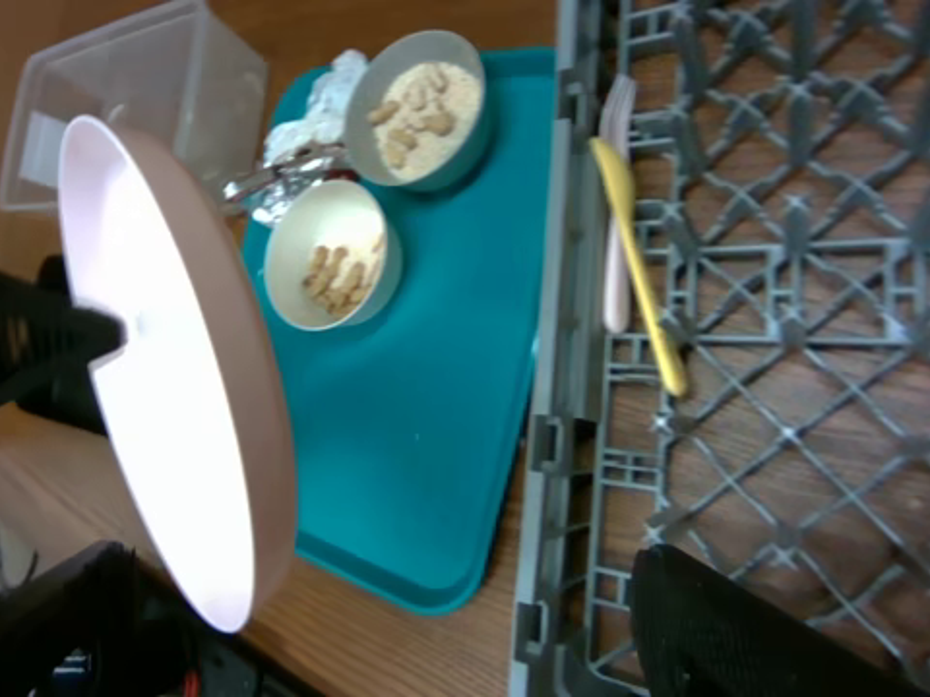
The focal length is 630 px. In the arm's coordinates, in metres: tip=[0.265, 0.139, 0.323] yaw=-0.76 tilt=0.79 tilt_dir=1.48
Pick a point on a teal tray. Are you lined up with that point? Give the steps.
Teal tray: pixel (407, 386)
Going straight down, the gripper lands at: (680, 483)
Gap right in the image ≈ -0.189 m
Gap up in the image ≈ 0.067 m
Image right, in the arm's axes = (cos(yaw), sin(yaw)) = (cos(-0.76), sin(-0.76)) = (0.725, -0.689)
Image up, in the arm's axes = (-sin(yaw), cos(yaw)) = (0.689, 0.725)
Move = gap right × image right + gap up × image up = -0.189 × (0.725, -0.689) + 0.067 × (0.689, 0.725) = (-0.091, 0.179) m
New position = tip + move = (0.265, 0.139) + (-0.091, 0.179) = (0.174, 0.318) m
Length of the move = √((-0.091)² + 0.179²) = 0.201 m
Lined up (within 0.02 m)? 0.201 ≥ 0.02, so no
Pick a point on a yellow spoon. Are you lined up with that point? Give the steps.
Yellow spoon: pixel (617, 181)
Going straight down, the gripper lands at: (680, 483)
Gap right in the image ≈ -0.015 m
Gap up in the image ≈ 0.172 m
Image right, in the arm's axes = (cos(yaw), sin(yaw)) = (cos(-0.76), sin(-0.76)) = (0.725, -0.689)
Image up, in the arm's axes = (-sin(yaw), cos(yaw)) = (0.689, 0.725)
Move = gap right × image right + gap up × image up = -0.015 × (0.725, -0.689) + 0.172 × (0.689, 0.725) = (0.108, 0.135) m
New position = tip + move = (0.265, 0.139) + (0.108, 0.135) = (0.373, 0.274) m
Length of the move = √(0.108² + 0.135²) = 0.173 m
Lined up (within 0.02 m)? 0.173 ≥ 0.02, so no
